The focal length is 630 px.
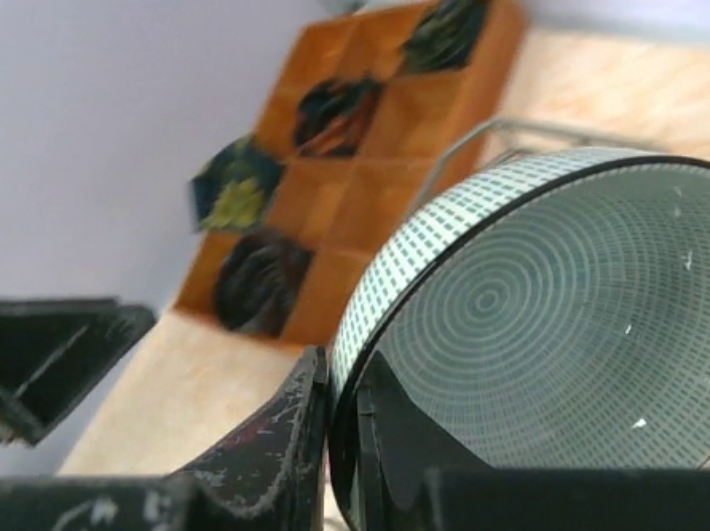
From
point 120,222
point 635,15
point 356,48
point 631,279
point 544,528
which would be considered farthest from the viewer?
point 120,222

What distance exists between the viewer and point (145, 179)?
716 mm

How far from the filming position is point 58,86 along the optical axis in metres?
0.63

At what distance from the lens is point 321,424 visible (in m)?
0.12

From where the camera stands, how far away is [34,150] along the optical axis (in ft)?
2.09

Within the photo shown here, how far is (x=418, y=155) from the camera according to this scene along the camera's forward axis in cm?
55.9

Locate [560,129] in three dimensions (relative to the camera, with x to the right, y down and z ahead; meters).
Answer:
(0.157, -0.103, 0.476)

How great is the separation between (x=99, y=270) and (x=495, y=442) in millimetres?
643

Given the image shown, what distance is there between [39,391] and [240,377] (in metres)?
0.29

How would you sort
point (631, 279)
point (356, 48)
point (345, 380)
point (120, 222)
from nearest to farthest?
point (345, 380), point (631, 279), point (356, 48), point (120, 222)

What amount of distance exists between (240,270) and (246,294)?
0.073 ft

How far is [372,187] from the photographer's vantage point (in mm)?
553

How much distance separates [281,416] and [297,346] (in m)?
0.40

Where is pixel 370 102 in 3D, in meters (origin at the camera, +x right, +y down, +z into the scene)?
(0.014, -0.139, 0.538)

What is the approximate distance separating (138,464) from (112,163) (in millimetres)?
322

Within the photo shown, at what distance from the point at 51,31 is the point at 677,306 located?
2.079 feet

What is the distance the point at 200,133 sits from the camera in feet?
2.42

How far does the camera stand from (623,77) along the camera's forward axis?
46.5 cm

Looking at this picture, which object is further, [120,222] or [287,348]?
[120,222]

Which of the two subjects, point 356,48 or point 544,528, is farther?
point 356,48

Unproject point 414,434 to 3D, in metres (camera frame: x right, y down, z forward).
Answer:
(0.009, 0.025, 0.093)

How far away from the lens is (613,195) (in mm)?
139
